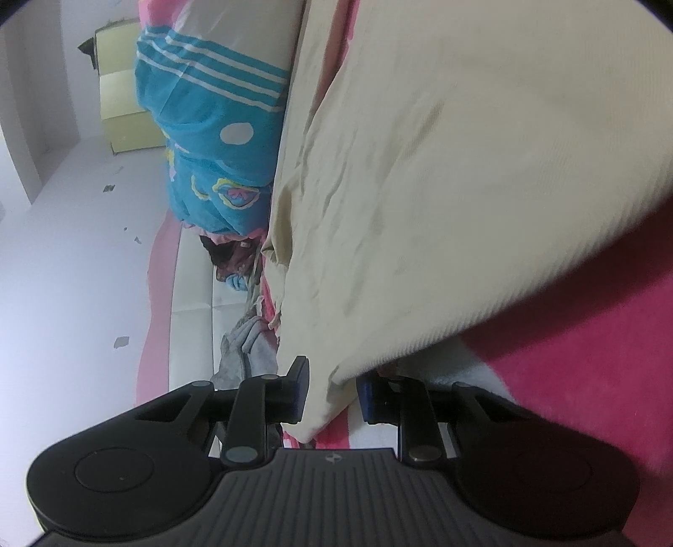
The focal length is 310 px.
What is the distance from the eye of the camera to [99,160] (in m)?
1.856

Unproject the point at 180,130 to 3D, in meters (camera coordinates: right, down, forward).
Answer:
(-0.282, -0.290, 0.477)

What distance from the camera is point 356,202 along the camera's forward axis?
18.3 cm

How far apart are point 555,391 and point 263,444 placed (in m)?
0.073

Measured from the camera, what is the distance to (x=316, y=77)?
0.776ft

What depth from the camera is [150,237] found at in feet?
5.073

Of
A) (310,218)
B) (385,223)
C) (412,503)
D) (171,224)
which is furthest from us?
(171,224)

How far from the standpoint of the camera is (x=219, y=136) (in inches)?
18.83

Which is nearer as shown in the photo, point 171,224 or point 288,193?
point 288,193

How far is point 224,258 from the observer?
48.73 inches

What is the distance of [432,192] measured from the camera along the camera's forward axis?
0.350 feet

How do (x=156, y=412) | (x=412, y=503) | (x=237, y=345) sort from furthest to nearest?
(x=237, y=345) → (x=156, y=412) → (x=412, y=503)

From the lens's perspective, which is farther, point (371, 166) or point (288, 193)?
point (288, 193)

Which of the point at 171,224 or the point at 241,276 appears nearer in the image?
the point at 241,276

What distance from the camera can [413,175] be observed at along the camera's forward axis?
11.7 cm

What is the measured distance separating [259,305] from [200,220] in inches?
13.23

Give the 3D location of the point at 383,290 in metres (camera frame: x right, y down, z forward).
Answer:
(0.023, 0.001, 0.151)

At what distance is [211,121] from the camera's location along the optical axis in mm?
441

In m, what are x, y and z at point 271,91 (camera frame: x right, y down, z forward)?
(-0.099, -0.310, 0.421)

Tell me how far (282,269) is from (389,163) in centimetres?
33.1

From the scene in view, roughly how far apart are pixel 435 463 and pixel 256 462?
0.037 meters

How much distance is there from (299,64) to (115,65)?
206.5cm

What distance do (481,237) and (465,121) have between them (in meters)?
0.037
